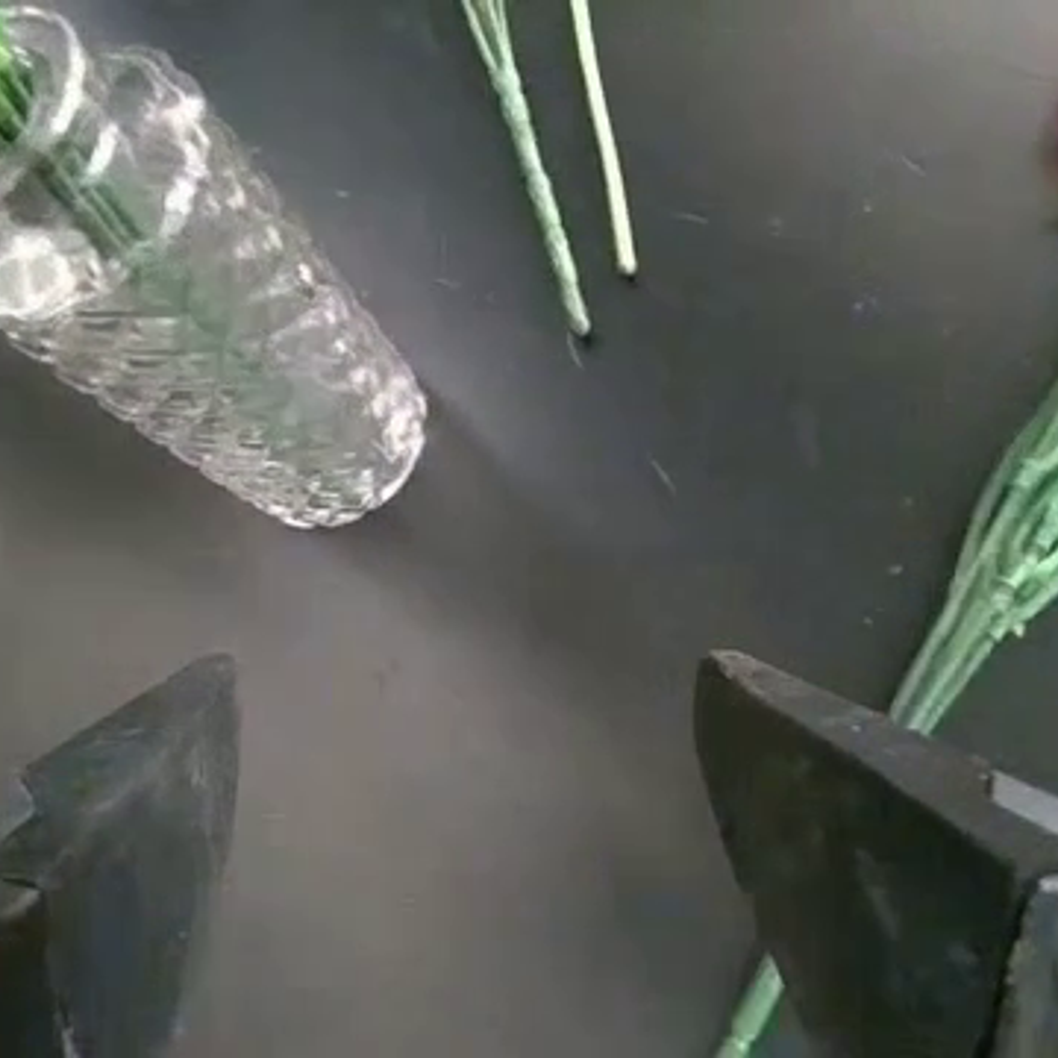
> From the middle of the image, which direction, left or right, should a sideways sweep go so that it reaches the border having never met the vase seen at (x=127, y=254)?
right
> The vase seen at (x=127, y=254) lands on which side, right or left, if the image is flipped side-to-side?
right
